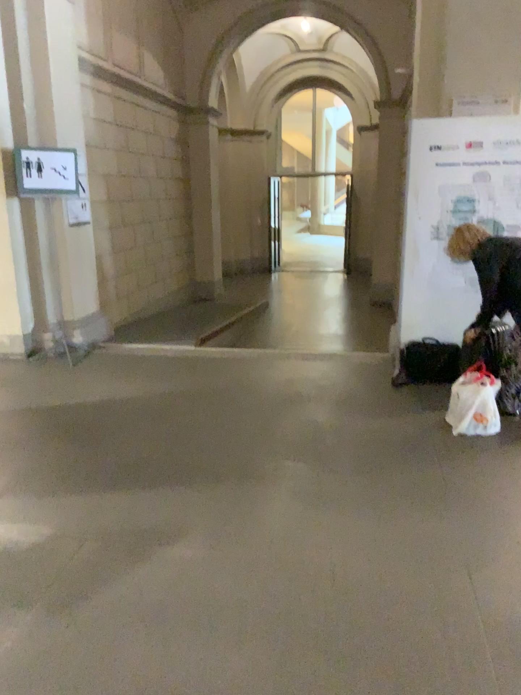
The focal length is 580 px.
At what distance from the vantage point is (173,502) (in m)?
2.82

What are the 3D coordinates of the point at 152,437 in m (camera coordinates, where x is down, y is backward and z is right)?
(0.57, -3.60, -0.68)

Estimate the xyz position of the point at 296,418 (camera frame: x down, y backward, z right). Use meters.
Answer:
(0.49, -3.88, 0.23)

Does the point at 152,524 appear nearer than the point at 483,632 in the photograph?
No

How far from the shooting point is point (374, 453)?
3.34m

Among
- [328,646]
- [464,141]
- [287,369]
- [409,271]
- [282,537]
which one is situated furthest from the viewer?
[287,369]

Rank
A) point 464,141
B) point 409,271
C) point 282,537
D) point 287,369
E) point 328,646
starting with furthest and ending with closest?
point 287,369 → point 409,271 → point 464,141 → point 282,537 → point 328,646

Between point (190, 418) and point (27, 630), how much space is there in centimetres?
197

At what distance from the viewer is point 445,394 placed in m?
4.26

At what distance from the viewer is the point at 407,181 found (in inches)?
169

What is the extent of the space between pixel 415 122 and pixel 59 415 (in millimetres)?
3282

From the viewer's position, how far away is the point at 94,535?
8.41ft

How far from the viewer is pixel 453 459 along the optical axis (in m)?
3.24

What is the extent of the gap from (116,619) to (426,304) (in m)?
3.31

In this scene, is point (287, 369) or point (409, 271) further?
point (287, 369)

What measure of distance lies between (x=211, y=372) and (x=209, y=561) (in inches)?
99.9

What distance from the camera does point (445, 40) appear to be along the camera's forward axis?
4219 millimetres

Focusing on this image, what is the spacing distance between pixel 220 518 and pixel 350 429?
1.28m

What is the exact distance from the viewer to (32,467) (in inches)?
126

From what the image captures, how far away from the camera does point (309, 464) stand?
322cm

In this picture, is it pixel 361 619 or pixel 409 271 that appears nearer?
pixel 361 619

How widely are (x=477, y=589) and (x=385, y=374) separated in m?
2.59

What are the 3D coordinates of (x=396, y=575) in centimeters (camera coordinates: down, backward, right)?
(90, -227, 53)
